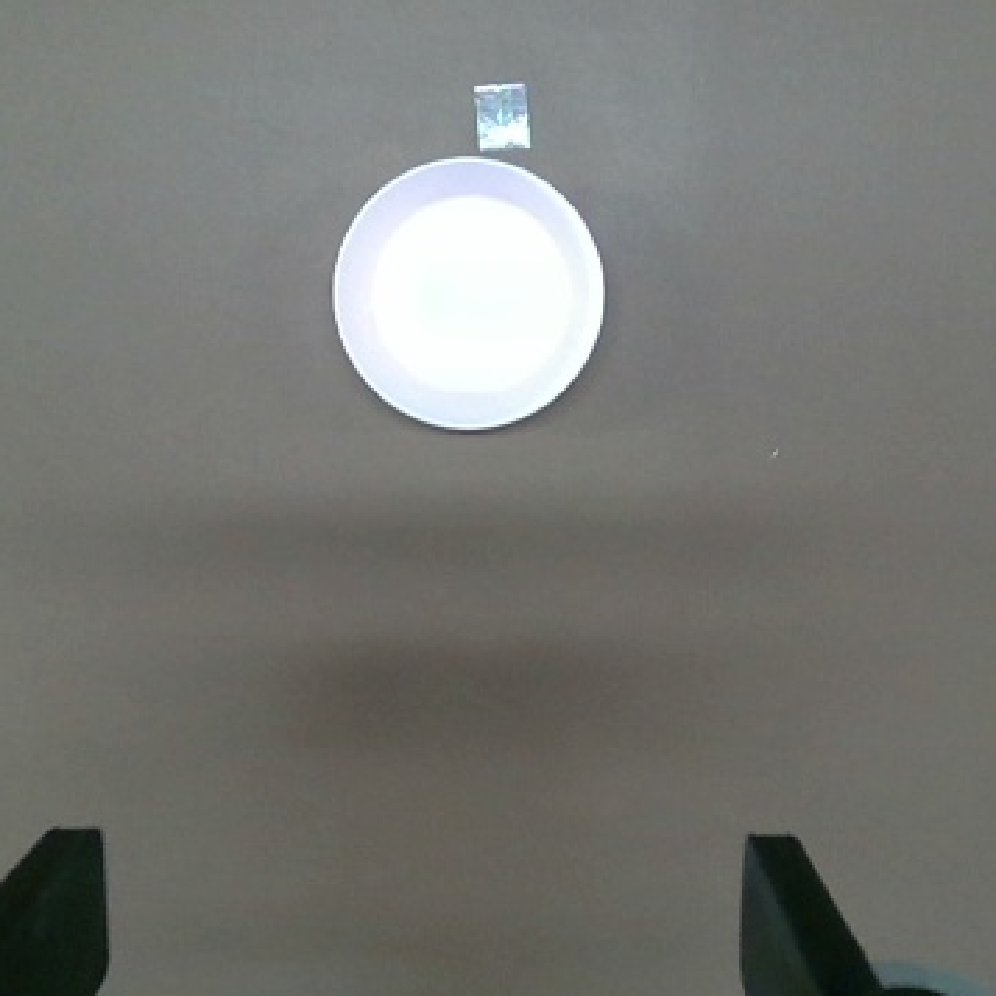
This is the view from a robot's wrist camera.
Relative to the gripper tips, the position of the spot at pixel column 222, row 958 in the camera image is lower.
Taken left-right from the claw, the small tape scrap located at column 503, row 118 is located 1.3 centimeters right.
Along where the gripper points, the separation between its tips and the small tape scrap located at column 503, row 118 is 35.9 centimeters.
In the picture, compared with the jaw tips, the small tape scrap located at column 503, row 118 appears higher.
